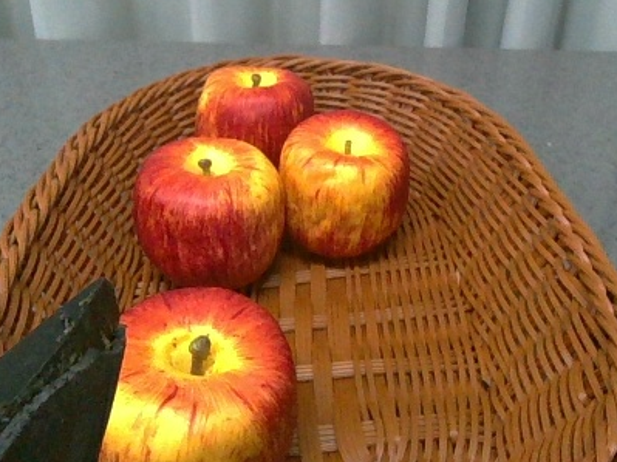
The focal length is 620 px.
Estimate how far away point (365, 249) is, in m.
0.309
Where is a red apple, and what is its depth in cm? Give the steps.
Location: (206, 193)
Edge pixels: (135, 213), (283, 213)
Size in the image = 283 - 135 = 148 px
Physical size ≈ 6.6 cm
Depth = focal length × physical size / size in the image = 620 × 6.6 / 148 = 27.6 cm
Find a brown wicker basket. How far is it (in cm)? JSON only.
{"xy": [467, 387], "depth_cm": 25.1}
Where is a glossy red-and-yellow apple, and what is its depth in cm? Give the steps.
Location: (344, 158)
Edge pixels: (344, 110), (344, 257)
Size in the image = 257 - 110 = 147 px
Physical size ≈ 7.6 cm
Depth = focal length × physical size / size in the image = 620 × 7.6 / 147 = 32.1 cm
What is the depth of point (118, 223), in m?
0.317
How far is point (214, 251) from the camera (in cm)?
26.5
